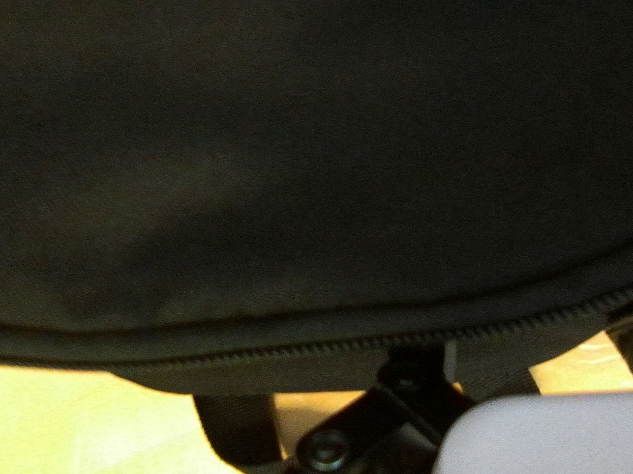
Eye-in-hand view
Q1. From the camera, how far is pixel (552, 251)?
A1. About 9.3 cm from the camera.

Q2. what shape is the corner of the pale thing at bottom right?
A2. Its visible corner is rounded.

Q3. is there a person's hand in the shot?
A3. No, there's no hand in view.

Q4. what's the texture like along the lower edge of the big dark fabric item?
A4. It has a ridged line of zipper teeth running along it.

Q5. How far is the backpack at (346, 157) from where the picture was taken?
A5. About 10.1 cm from the camera.

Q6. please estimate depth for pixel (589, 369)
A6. Maybe 18.6 cm.

